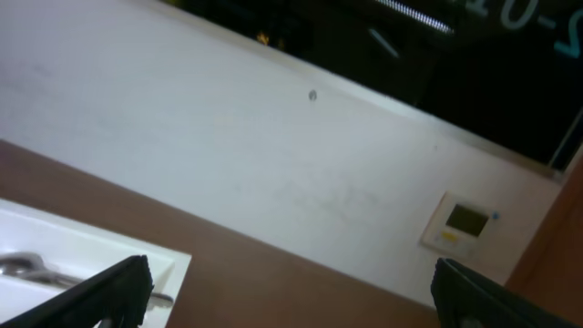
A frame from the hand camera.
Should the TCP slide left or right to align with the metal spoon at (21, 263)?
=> It's left for the metal spoon at (21, 263).
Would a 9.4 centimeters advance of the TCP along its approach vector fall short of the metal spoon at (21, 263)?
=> yes
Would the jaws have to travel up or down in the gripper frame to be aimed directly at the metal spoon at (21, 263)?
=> The gripper should go down.
